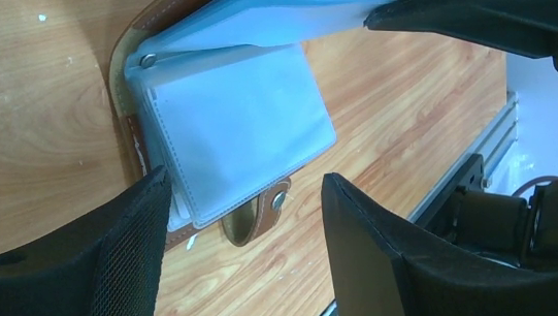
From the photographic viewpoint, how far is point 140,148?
0.536 ft

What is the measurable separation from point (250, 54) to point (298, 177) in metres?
0.09

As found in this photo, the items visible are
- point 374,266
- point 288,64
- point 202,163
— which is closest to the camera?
point 374,266

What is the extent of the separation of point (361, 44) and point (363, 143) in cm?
6.7

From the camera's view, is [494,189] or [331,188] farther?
[494,189]

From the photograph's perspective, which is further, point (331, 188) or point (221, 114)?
point (221, 114)

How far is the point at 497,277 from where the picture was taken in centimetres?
6.7

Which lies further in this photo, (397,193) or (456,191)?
(456,191)

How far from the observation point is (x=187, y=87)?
16.3 cm

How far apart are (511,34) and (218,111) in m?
0.12

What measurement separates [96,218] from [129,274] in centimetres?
1.5

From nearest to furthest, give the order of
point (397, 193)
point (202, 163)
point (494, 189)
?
point (202, 163) → point (397, 193) → point (494, 189)

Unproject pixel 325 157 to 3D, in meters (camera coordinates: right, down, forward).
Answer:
(0.028, -0.001, 0.276)

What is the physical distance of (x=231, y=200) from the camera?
17.4cm

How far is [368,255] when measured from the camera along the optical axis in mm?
98

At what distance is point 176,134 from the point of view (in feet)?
0.52

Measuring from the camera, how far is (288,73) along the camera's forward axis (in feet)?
0.68

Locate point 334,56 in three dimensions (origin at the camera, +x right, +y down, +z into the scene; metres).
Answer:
(0.034, -0.062, 0.272)

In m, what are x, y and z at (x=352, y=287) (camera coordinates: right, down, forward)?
(0.018, 0.032, 0.113)

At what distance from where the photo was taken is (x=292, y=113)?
0.20 m

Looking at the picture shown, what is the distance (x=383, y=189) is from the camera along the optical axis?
343 mm

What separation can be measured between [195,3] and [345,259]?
81 millimetres

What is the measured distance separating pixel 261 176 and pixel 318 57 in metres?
0.10
